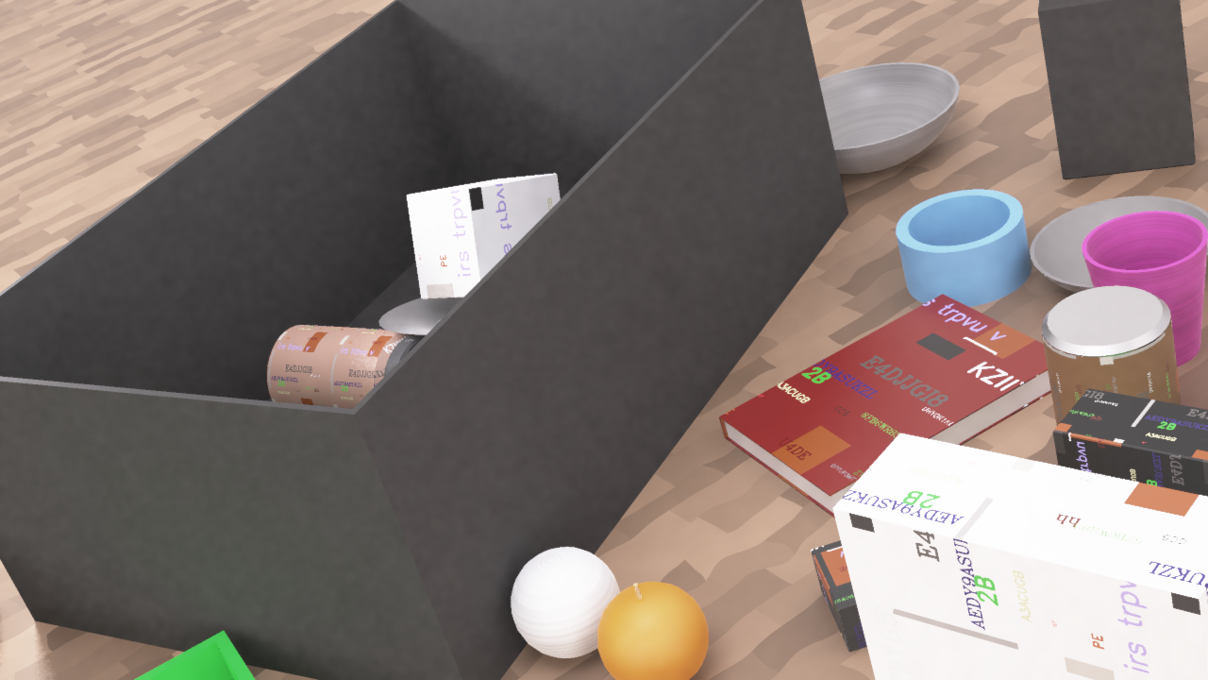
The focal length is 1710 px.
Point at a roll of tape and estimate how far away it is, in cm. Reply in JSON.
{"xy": [965, 263], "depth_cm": 124.6}
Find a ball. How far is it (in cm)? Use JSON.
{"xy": [562, 601], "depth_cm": 100.5}
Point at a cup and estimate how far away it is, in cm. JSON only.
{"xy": [1154, 249], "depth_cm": 115.3}
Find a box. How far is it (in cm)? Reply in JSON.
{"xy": [474, 229], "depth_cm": 132.8}
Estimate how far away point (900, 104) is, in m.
1.56
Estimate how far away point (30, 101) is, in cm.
236.2
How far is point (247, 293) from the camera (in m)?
1.40
